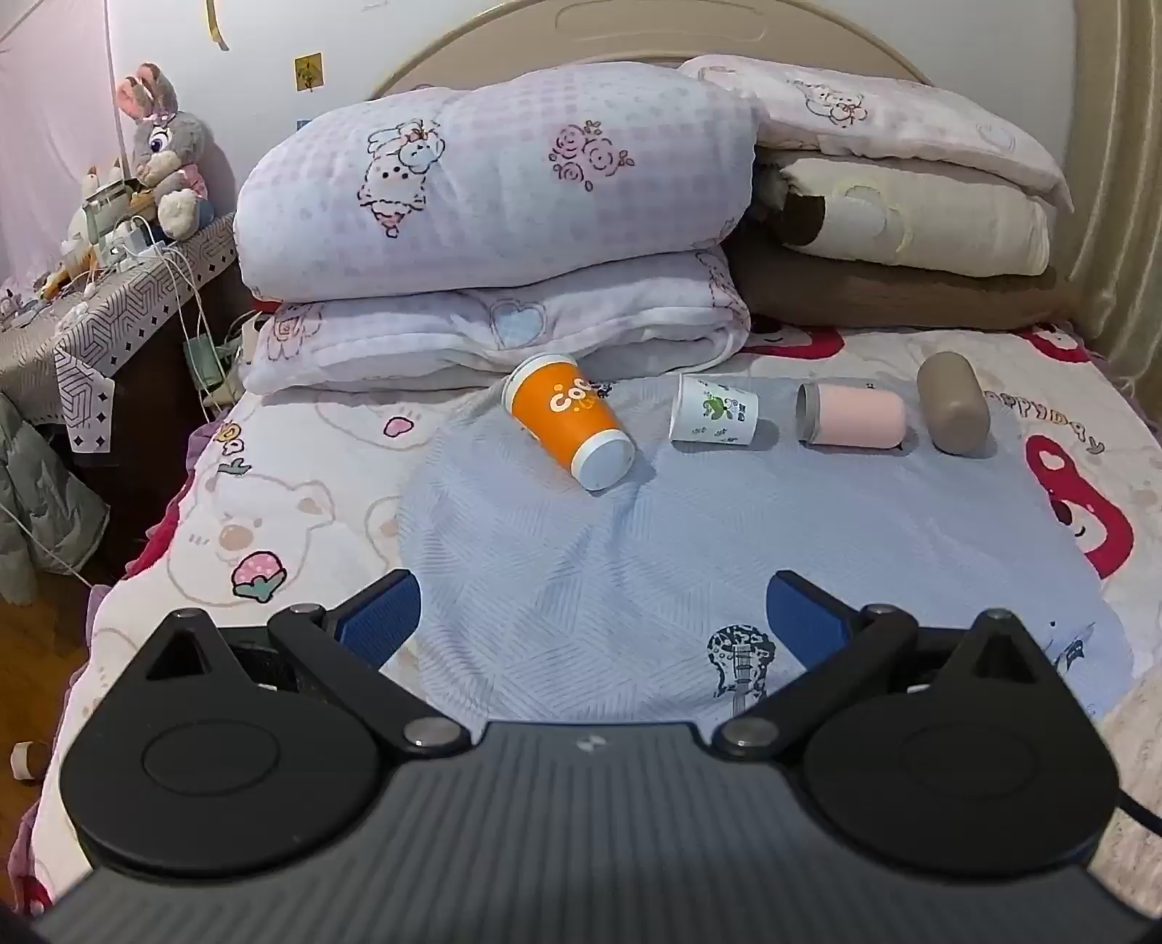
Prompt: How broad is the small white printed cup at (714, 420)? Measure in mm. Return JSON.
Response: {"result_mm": 56}

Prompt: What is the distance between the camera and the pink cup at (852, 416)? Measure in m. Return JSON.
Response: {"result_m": 0.490}

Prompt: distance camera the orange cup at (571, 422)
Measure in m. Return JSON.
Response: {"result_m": 0.494}

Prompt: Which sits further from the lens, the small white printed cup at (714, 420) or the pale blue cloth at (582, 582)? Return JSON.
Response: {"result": "small white printed cup"}

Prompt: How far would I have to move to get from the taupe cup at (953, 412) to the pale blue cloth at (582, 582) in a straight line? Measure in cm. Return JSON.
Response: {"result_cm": 41.4}

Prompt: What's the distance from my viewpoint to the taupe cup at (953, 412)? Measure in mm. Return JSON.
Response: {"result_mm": 471}

